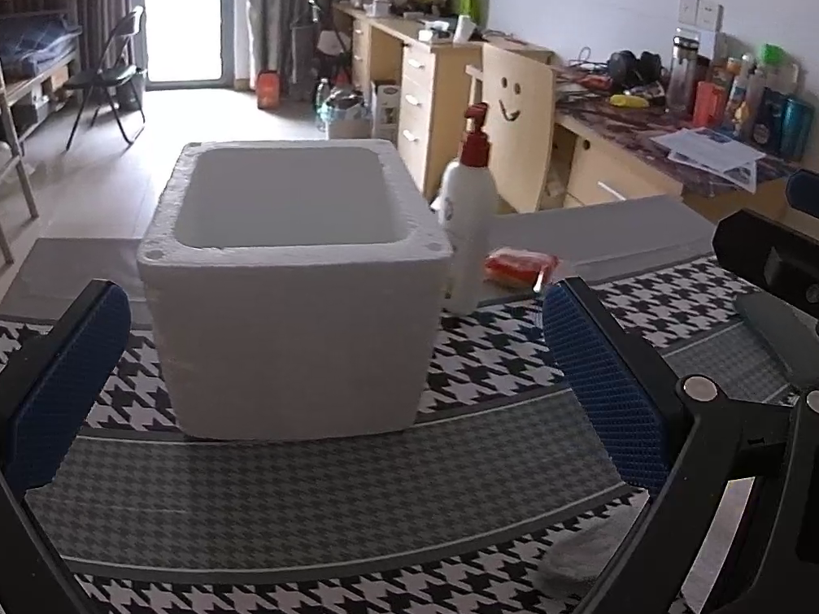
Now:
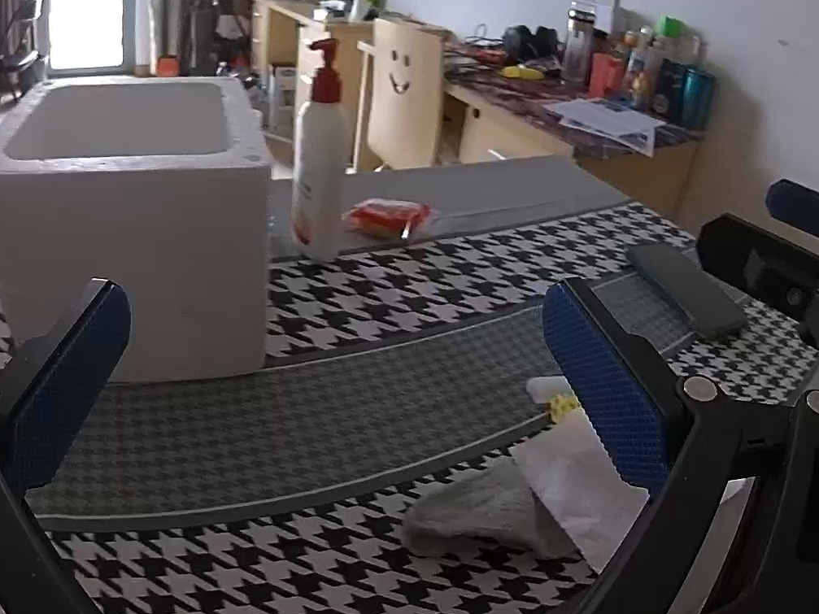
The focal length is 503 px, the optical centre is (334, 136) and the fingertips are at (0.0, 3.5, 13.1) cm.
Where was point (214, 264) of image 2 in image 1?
[385, 341]
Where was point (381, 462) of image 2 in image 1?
[519, 512]
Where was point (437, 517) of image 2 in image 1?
[567, 563]
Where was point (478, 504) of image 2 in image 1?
[601, 550]
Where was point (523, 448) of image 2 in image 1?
[641, 498]
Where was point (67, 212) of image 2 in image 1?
[246, 300]
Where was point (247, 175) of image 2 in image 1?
[430, 265]
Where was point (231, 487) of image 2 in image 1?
[385, 539]
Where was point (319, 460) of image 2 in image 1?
[464, 512]
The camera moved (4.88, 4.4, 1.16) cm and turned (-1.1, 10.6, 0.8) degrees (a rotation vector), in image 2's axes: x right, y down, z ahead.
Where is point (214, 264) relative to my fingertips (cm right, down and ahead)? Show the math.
In image 1: (385, 341)
Lens distortion: too large to triangulate
Depth by eye ~ 27.1 cm
Right of the camera ~ -6.8 cm
Down from the camera ~ 7.2 cm
From the fingertips = (right, down, depth) - fingertips = (-6.8, 7.2, 27.1) - (0.0, 3.5, 13.1) = (-6.8, 3.7, 14.0) cm
Between the fingers? no
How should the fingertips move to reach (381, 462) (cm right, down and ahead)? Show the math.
In image 1: (519, 512)
Lens distortion: too large to triangulate
Depth by eye ~ 25.4 cm
Right of the camera ~ 2.8 cm
Down from the camera ~ 19.5 cm
From the fingertips = (right, down, depth) - fingertips = (2.8, 19.5, 25.4) - (0.0, 3.5, 13.1) = (2.8, 16.0, 12.3) cm
Between the fingers? no
